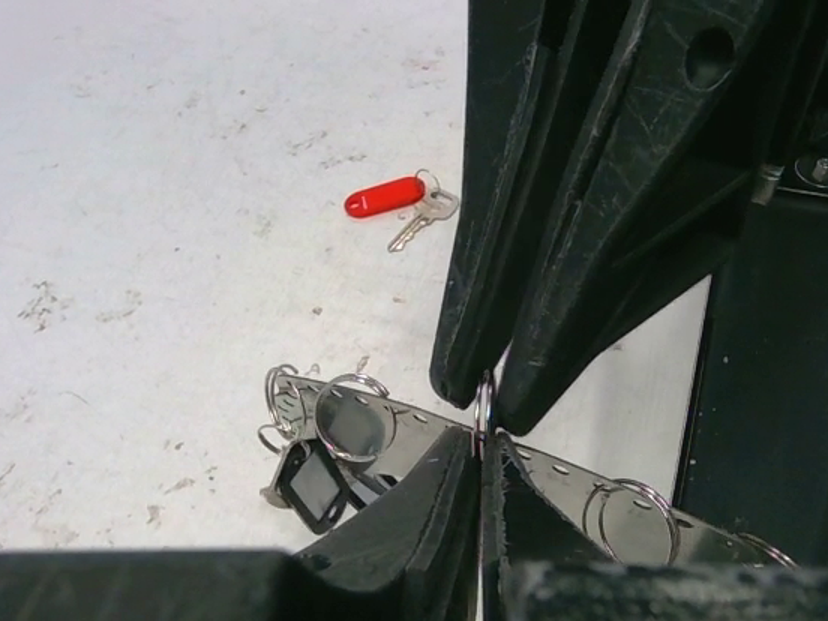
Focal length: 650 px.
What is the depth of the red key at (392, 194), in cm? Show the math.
Actual size ≈ 4.9 cm
Edge pixels: (346, 207), (425, 186)
Size in pixels = √((425 − 346)² + (207 − 186)²) = 82 px
Depth = focal length × actual size ÷ size in pixels = 650 × 4.9 ÷ 82 = 38.8 cm
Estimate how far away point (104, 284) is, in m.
0.363
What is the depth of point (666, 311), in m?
0.328
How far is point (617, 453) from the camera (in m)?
0.287
